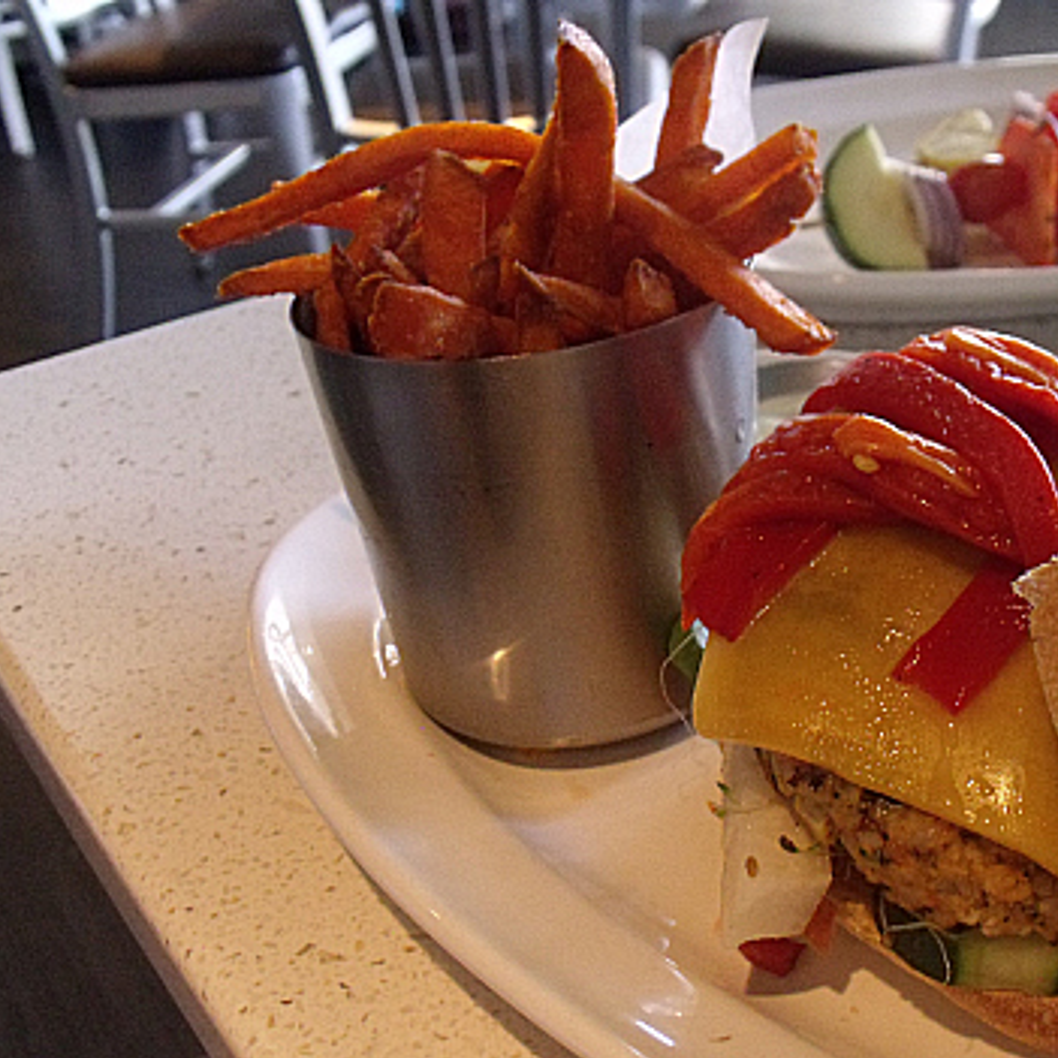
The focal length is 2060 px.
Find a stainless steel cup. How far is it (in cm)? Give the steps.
Position in the image: (541, 519)
Opposite edges: (474, 736), (595, 345)
Size in the image = √((595 − 474)² + (736 − 345)²) = 409 px
Physical size ≈ 7.6 cm
Distance = focal length × physical size / size in the image = 2060 × 7.6 / 409 = 38.3 cm
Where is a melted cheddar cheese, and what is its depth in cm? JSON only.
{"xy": [887, 718], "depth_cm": 33.8}
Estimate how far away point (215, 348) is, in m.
0.571
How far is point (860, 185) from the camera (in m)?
0.597
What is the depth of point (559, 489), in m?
0.376
